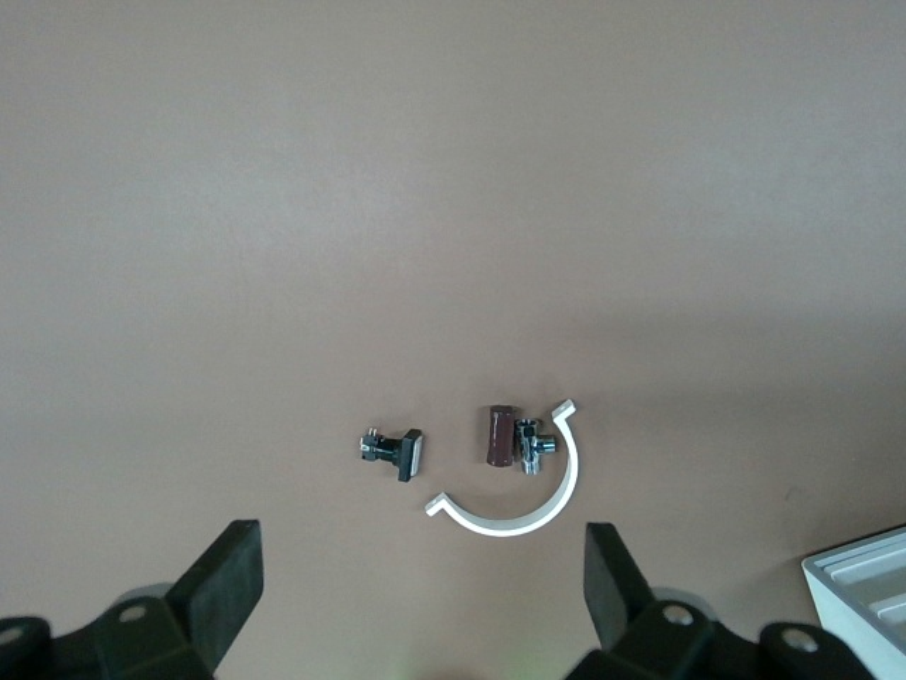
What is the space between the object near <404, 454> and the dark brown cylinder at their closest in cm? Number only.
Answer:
7
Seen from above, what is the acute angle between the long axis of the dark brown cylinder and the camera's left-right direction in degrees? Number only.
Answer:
90
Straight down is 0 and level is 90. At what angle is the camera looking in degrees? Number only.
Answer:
9
